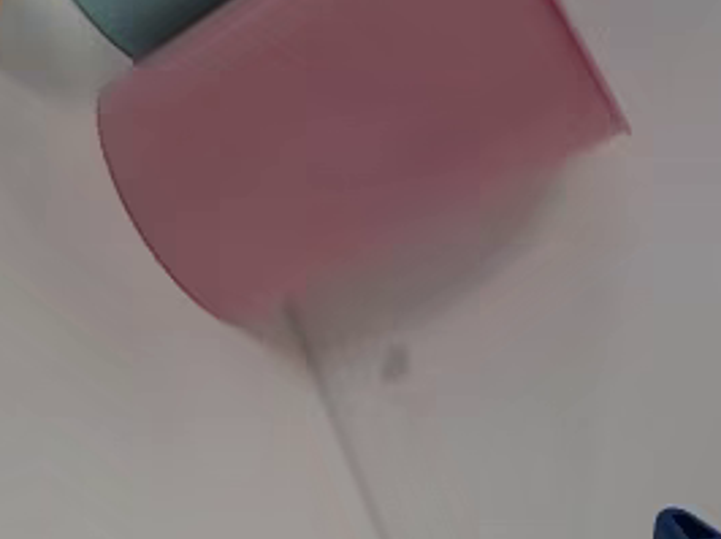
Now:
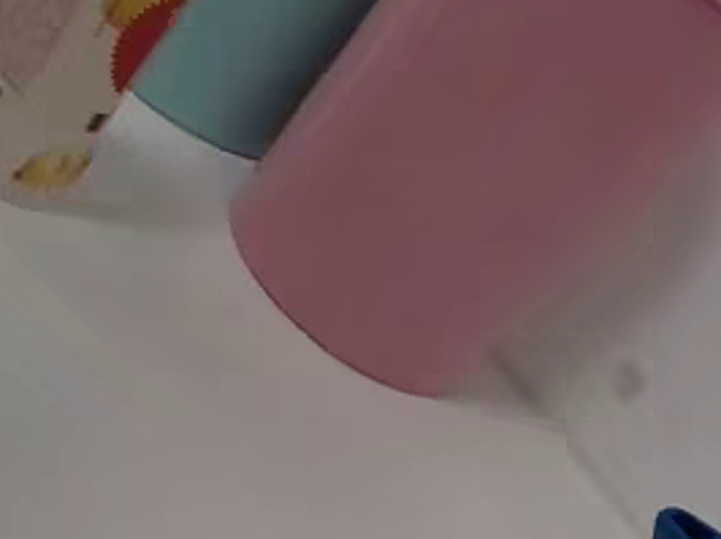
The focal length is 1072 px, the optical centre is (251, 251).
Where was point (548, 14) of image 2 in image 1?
[448, 20]
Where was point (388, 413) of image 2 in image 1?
[187, 324]
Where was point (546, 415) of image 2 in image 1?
[315, 375]
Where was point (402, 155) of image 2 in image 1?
[279, 98]
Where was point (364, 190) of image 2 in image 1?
[234, 118]
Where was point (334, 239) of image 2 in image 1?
[192, 153]
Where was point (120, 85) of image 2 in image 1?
out of view
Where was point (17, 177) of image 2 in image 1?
out of view
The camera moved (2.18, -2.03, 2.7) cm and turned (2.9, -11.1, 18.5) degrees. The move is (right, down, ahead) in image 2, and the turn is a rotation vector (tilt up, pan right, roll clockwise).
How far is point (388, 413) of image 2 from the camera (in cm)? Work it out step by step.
Same point in image 1: (187, 324)
Lens distortion: small
With the camera's turn undone = (187, 324) rotated by (-2.9, 11.1, -18.5) degrees = (428, 362)
Disparity in y = 362 - 413 = -51 px
Pixels from centre = 362 - 251 = 111 px
Depth = (focal length · move down - pixels from centre · move ahead) / disparity = (1072 · (-2.03) - 111 · 2.7) / (-51) = (-2176.16 - 299.7) / (-51) = -2475.86 / (-51) = 48.5 cm
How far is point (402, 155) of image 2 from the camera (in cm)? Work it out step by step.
Same point in image 1: (279, 98)
Lens distortion: small
With the camera's turn undone = (279, 98) rotated by (-2.9, 11.1, -18.5) degrees = (443, 115)
Disparity in x = 443 - 402 = 41 px
Pixels from centre = 443 - 251 = 192 px
Depth = (focal length · move right - pixels from centre · move ahead) / disparity = (1072 · 2.18 - 192 · 2.7) / 41 = (2336.96 - 518.4) / 41 = 1818.56 / 41 = 44.4 cm
